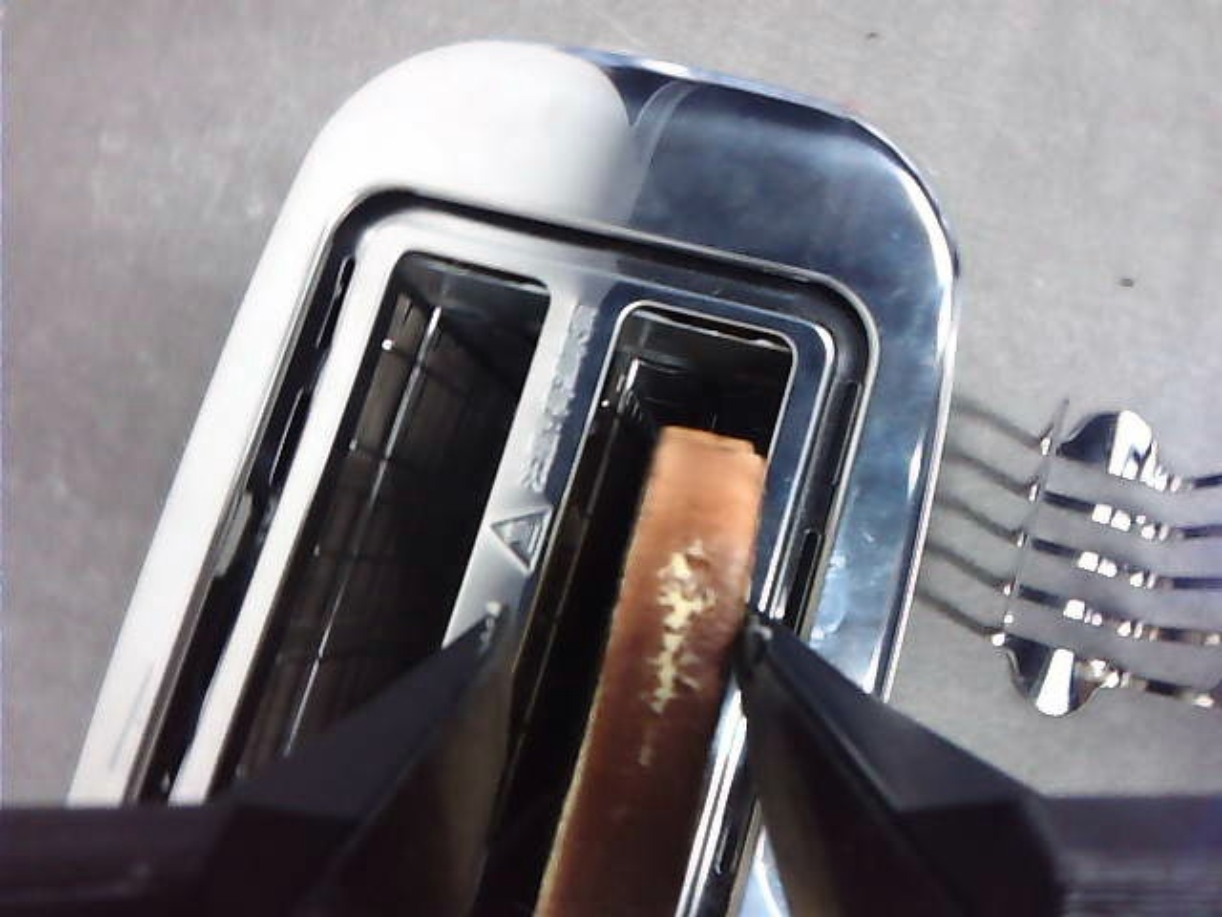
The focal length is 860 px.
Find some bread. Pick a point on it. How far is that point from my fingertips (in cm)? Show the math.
Where the fingertips would meet: pixel (624, 634), depth ≈ 13.3 cm
Bread: pixel (669, 633), depth ≈ 12.3 cm
Forward = object depth - fingertip depth = 12.3 - 13.3 = -1.0 cm
Right of the fingertips ≈ 0.6 cm
Down from the fingertips ≈ -0.2 cm
Distance = √(forward² + right² + down²) = √((-1.0)² + 0.6² + (-0.2)²) = 1.2 cm
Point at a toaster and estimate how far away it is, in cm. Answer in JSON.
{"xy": [556, 134], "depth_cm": 19.2}
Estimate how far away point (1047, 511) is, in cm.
33.6
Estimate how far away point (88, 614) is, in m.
0.39
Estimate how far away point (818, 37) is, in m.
0.38
